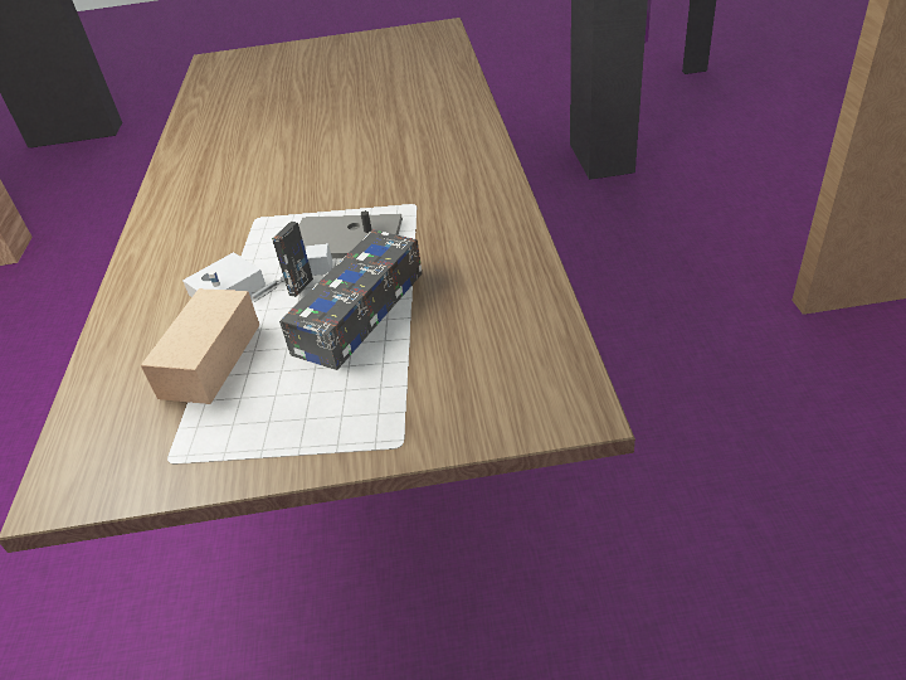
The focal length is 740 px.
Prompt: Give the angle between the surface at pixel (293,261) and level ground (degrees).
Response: 90°.

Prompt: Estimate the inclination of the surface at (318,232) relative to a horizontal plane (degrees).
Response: 0°.

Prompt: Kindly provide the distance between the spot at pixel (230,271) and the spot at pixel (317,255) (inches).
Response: 5.3 inches.

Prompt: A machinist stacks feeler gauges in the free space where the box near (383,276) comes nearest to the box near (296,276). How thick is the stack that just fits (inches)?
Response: 2.9 inches.

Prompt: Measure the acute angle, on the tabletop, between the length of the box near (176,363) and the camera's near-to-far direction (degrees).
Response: 17°.

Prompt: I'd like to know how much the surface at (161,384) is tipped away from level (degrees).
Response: 90°.

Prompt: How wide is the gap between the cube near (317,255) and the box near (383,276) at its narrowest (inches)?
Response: 2.2 inches.

